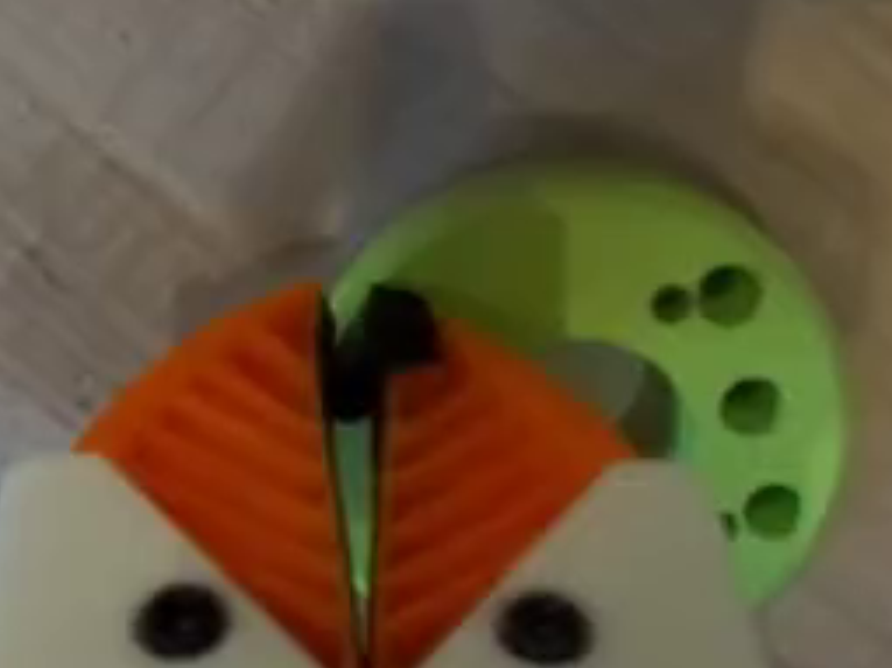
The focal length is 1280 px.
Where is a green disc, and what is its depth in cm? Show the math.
Position in the image: (645, 334)
Endpoints: (444, 196), (842, 470)
Span in the image = √((842 − 444)² + (470 − 196)²) = 483 px
Real span ≈ 7.8 cm
Depth = focal length × real span ÷ span in the image = 1280 × 7.8 ÷ 483 = 20.7 cm
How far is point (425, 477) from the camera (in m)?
0.168
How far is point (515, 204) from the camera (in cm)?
20.0
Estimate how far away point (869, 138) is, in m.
0.209
